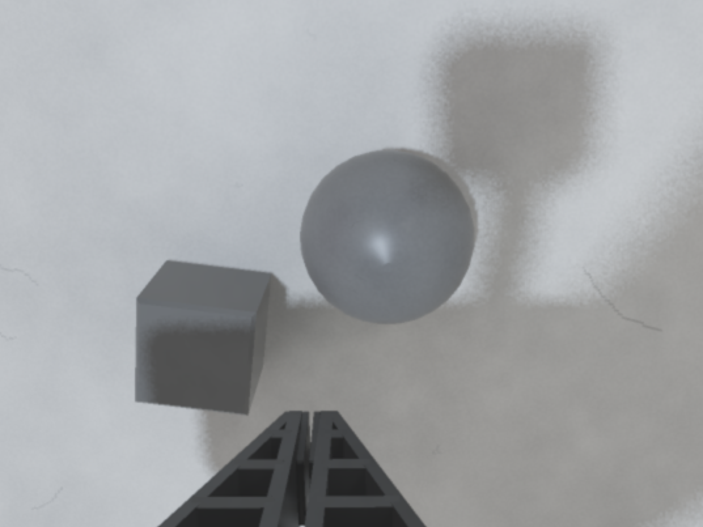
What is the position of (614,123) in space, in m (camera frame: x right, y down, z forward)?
(0.068, -0.036, 0.190)

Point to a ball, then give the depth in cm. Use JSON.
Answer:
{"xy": [386, 237], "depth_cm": 15.9}

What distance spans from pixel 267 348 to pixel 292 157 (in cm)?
5.8

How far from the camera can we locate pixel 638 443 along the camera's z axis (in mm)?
223

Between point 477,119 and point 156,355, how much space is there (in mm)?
102

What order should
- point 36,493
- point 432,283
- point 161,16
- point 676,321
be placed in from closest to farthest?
1. point 432,283
2. point 161,16
3. point 676,321
4. point 36,493

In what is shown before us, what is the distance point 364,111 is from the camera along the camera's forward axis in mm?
191

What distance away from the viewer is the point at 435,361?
0.21m

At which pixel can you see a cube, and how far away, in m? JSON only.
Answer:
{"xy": [200, 338], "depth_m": 0.182}

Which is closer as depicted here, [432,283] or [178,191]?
[432,283]

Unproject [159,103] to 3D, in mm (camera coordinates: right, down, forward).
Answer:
(-50, -42, 192)

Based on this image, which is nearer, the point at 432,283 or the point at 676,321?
the point at 432,283

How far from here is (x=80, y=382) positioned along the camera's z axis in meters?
0.22

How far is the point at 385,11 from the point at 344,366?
0.329ft

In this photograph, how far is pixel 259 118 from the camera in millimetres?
193

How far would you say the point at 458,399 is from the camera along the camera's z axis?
0.720ft

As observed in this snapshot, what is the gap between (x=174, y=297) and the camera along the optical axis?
18.3 centimetres

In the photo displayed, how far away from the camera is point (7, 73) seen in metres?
0.19

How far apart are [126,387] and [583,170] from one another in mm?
147
